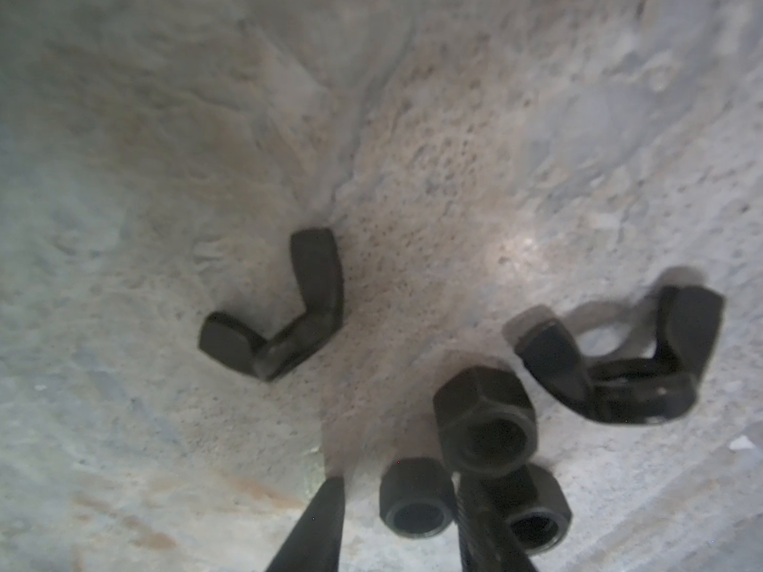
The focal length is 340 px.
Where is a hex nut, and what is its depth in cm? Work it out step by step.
Position in the image: (485, 410)
Edge pixels: (475, 367), (497, 477)
Span in pixels = sqrt((497 - 475)^2 + (477 - 367)^2) = 112 px
Real span: about 2.5 cm
Depth = focal length * real span / span in pixels = 340 * 2.5 / 112 = 7.6 cm
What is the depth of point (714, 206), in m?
0.06
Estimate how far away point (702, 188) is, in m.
0.06
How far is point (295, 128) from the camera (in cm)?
5.5
